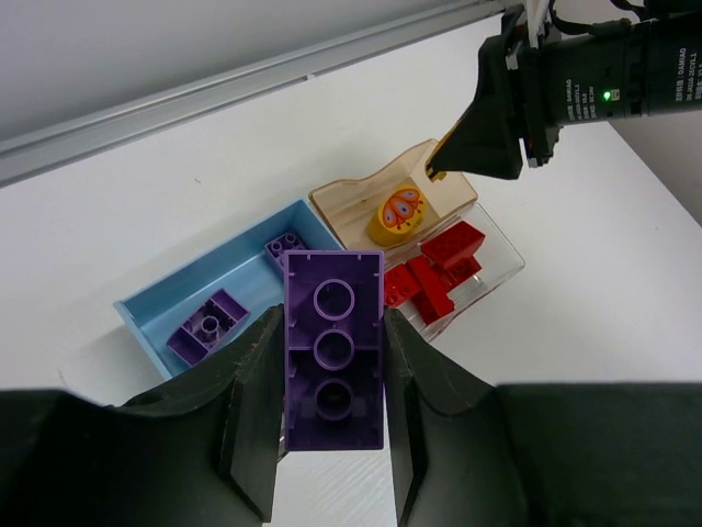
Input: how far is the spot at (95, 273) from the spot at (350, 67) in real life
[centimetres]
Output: approx 38.0 centimetres
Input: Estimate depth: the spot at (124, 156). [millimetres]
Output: Roughly 413 millimetres.
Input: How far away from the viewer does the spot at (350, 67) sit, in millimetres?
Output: Looks like 542 millimetres.
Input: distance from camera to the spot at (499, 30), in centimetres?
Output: 66.4 centimetres.
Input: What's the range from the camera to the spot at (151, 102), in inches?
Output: Somewhere near 17.6 inches.
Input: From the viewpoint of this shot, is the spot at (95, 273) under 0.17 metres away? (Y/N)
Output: N.
